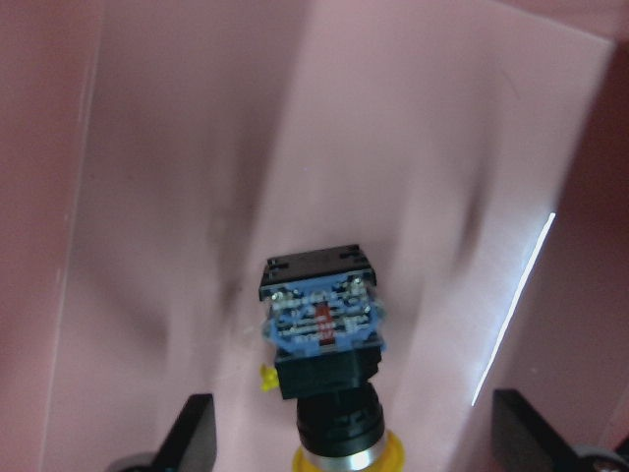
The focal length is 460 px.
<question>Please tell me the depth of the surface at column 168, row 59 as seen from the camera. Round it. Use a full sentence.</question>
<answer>From where the picture was taken, the surface at column 168, row 59 is about 5 inches away.</answer>
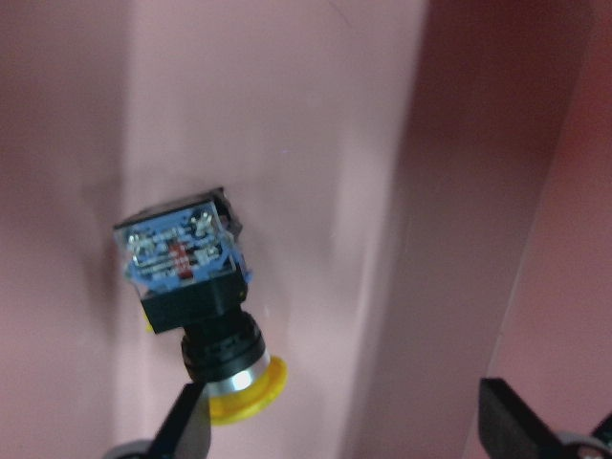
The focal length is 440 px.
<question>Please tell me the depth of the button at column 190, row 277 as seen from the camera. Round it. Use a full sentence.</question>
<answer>From where the picture was taken, the button at column 190, row 277 is about 6 inches away.</answer>
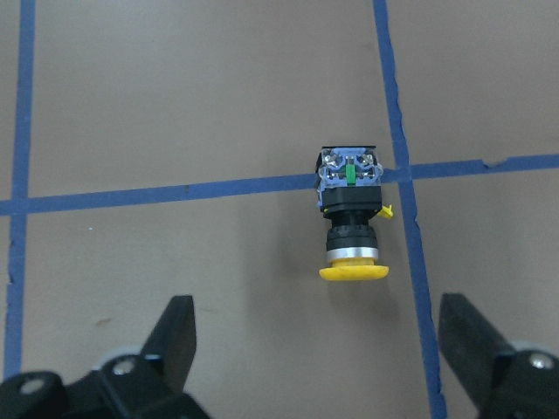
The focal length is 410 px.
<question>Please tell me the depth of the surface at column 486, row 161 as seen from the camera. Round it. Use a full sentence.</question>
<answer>From where the picture was taken, the surface at column 486, row 161 is about 10 inches away.</answer>
